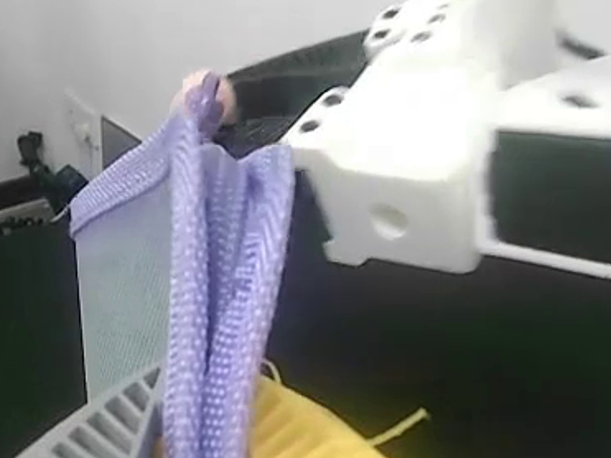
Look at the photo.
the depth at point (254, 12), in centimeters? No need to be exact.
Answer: 105 centimeters
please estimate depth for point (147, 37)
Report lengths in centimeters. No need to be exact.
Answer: 130 centimeters
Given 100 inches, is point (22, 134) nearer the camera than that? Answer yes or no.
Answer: yes
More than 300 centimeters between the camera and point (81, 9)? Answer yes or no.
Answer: no
